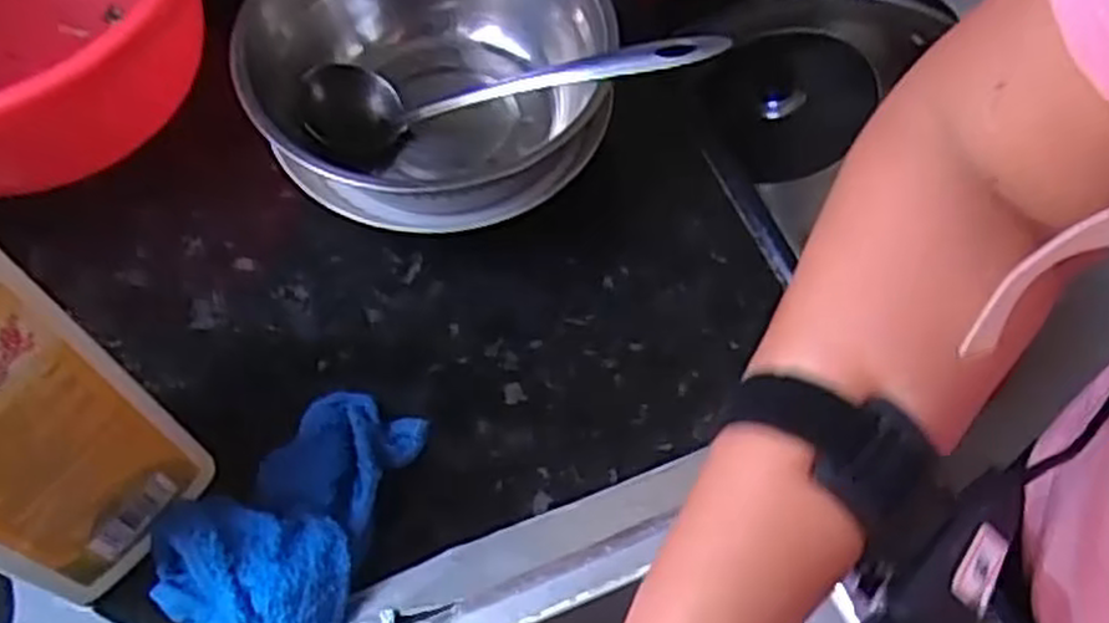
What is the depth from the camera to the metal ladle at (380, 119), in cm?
52.1
